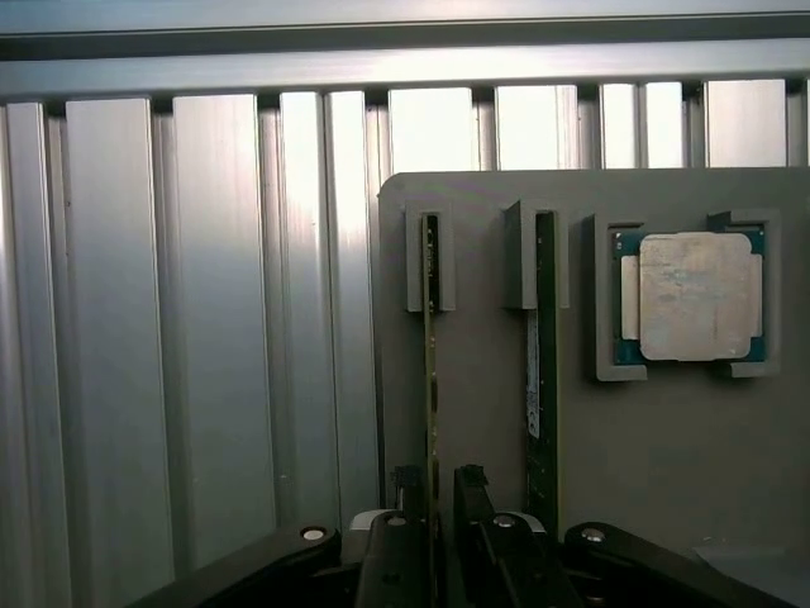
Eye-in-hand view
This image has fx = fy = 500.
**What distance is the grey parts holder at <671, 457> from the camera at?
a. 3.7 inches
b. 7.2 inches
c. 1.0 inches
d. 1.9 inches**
b

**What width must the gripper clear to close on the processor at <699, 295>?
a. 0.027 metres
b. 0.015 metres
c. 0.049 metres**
c

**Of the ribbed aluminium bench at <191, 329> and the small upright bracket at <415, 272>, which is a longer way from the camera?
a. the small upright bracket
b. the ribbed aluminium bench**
b

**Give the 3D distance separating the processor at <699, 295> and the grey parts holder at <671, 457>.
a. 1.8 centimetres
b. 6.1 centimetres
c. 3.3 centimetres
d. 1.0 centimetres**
b

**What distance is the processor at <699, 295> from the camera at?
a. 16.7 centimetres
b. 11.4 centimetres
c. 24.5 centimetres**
a

